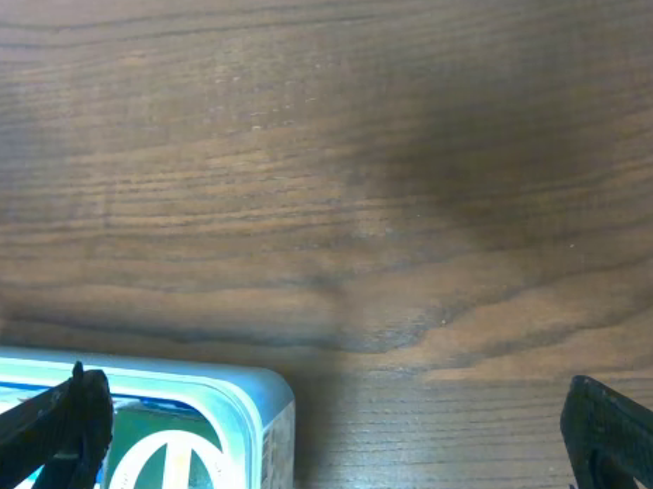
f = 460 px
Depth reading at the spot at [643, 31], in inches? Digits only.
8.7
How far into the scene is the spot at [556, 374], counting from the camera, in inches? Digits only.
8.2
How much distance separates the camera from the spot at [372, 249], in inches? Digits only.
9.1
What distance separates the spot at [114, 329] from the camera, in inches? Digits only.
9.9
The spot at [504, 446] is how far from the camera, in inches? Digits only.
8.2
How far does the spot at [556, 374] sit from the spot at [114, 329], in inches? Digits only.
8.9
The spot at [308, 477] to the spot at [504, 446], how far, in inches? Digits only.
3.7
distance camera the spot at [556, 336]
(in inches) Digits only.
8.2
